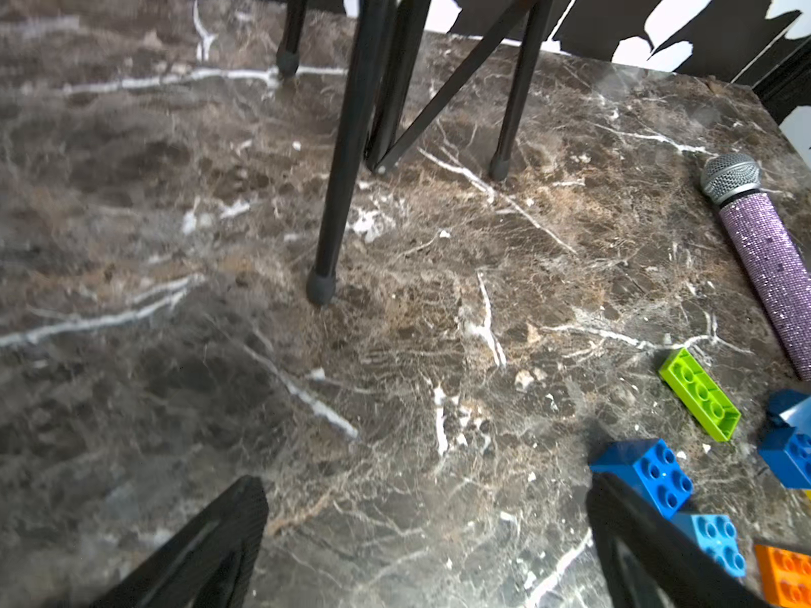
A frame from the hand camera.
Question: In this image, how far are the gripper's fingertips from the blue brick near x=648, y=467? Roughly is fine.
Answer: 18 cm

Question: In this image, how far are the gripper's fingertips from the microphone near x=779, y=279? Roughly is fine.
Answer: 44 cm

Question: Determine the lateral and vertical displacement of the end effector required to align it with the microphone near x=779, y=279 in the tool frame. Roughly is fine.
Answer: right 36 cm, then down 5 cm

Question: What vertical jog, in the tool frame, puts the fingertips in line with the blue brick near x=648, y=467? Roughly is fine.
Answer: down 9 cm

